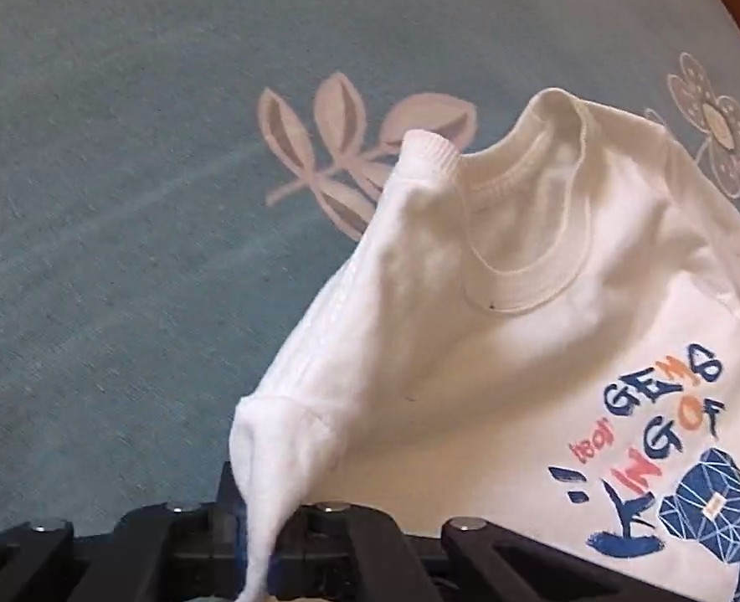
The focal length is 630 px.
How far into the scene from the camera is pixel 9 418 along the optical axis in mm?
155

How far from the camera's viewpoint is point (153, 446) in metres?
0.175

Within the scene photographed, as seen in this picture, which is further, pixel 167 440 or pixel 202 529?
pixel 167 440

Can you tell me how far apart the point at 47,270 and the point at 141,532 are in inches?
4.56

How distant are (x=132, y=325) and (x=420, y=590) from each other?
137mm

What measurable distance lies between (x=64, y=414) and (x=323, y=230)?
112 mm

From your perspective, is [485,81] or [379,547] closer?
[379,547]

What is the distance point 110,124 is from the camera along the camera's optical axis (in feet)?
0.651

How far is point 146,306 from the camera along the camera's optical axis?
0.610 feet

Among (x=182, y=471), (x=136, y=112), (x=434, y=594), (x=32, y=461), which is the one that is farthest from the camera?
(x=136, y=112)

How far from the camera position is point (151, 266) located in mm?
190

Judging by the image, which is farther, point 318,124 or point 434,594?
point 318,124

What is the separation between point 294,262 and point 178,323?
0.048 metres

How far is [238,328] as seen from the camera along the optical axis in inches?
7.89

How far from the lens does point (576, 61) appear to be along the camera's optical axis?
1.214ft

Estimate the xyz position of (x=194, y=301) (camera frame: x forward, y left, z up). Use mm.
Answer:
(195, 56, 0)

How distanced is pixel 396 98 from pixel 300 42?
0.159ft

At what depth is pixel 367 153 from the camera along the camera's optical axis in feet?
0.819

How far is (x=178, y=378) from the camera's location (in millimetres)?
185

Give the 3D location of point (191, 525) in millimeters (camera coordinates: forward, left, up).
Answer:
(98, 29, -38)

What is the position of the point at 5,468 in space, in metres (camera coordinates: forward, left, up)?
(0.150, 0.101, -0.047)

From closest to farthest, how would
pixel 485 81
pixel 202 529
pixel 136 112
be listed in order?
1. pixel 202 529
2. pixel 136 112
3. pixel 485 81

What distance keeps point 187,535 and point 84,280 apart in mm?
111
